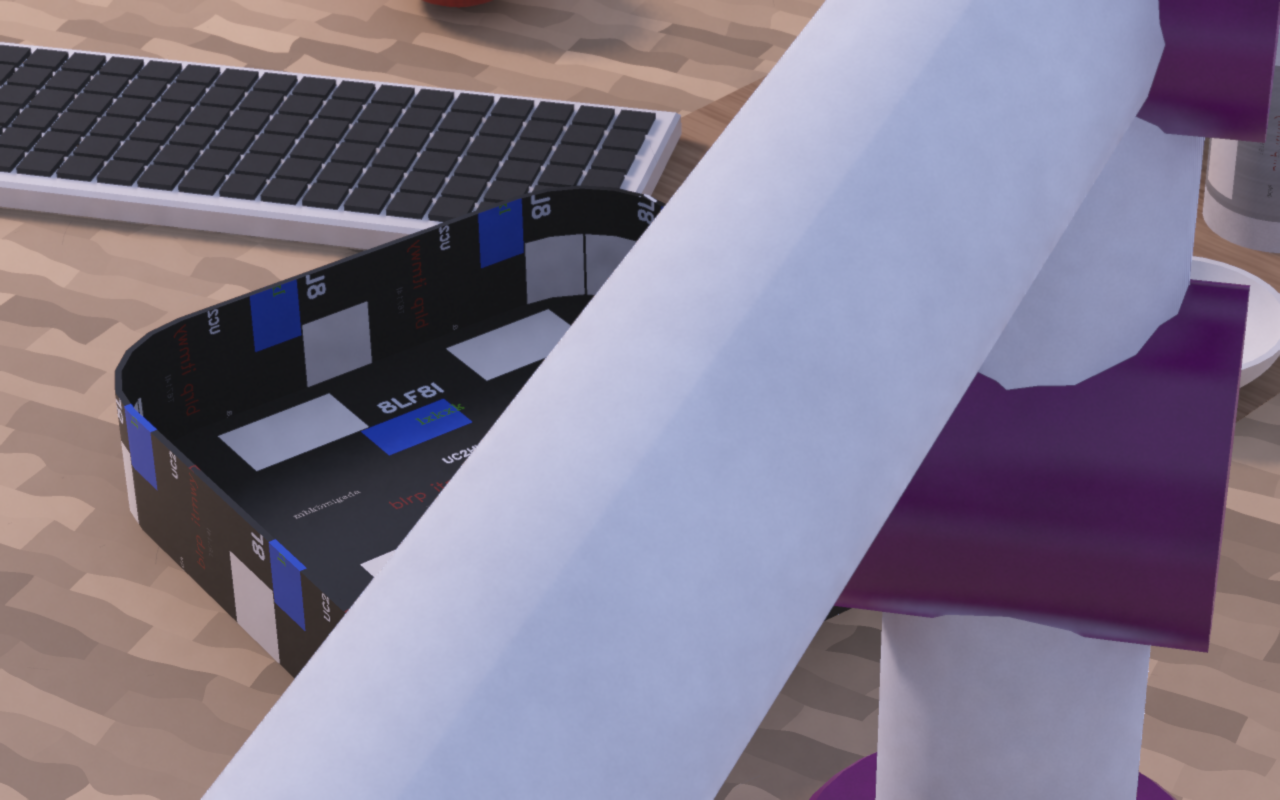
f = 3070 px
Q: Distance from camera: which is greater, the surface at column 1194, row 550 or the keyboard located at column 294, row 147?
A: the keyboard located at column 294, row 147
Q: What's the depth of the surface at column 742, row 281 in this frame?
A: 629 mm
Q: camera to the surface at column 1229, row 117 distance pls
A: 772 mm
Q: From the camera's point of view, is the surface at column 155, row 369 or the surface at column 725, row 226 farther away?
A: the surface at column 155, row 369
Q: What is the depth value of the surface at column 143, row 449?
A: 1122 mm
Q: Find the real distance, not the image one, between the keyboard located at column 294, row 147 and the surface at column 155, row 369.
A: 219 mm
